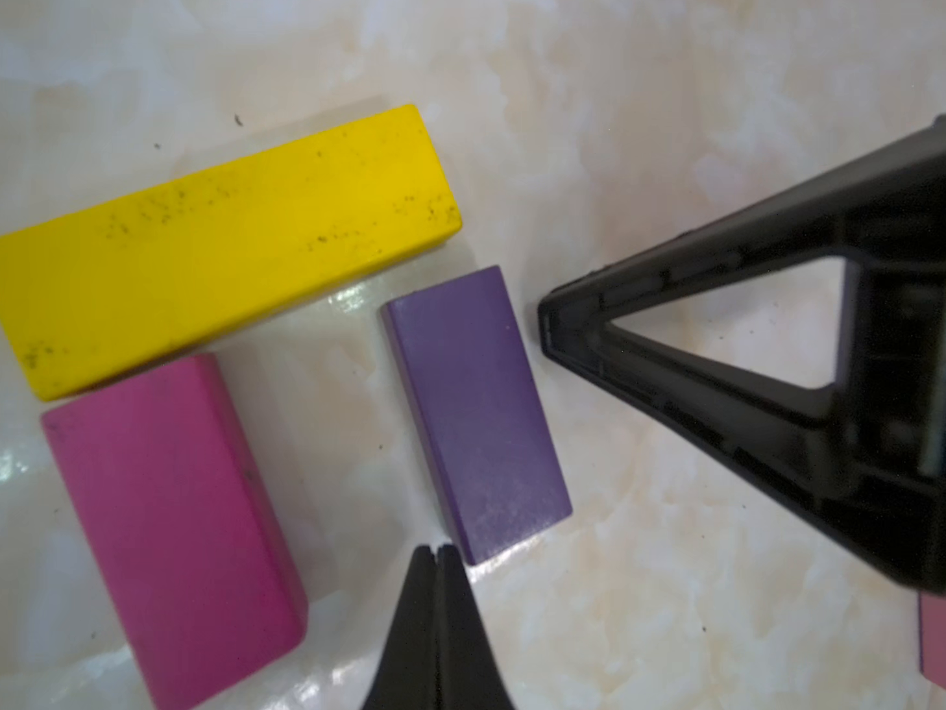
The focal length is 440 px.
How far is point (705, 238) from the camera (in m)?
0.08
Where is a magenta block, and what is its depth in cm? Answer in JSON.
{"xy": [147, 444], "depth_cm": 8.3}
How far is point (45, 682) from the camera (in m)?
0.09
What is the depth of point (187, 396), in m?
0.09
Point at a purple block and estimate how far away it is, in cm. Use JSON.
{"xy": [454, 333], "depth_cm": 9.7}
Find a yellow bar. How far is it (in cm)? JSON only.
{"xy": [130, 279], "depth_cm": 8.3}
